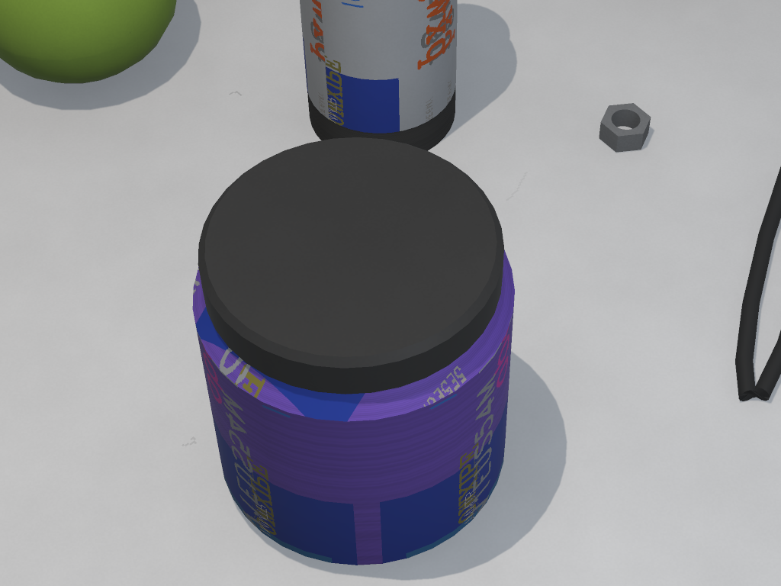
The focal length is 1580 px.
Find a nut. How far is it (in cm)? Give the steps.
Location: (625, 119)
Opposite edges: (600, 125), (648, 130)
Apparent size = sqrt((648 - 600)**2 + (130 - 125)**2) = 48 px
Physical size ~ 1.7 cm
Distance = focal length * physical size / apparent size = 1580 * 1.7 / 48 = 56.0 cm
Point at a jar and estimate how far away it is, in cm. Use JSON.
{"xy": [356, 347], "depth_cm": 39.3}
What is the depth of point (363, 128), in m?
0.559
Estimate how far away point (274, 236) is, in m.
0.417
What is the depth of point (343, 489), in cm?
42.8
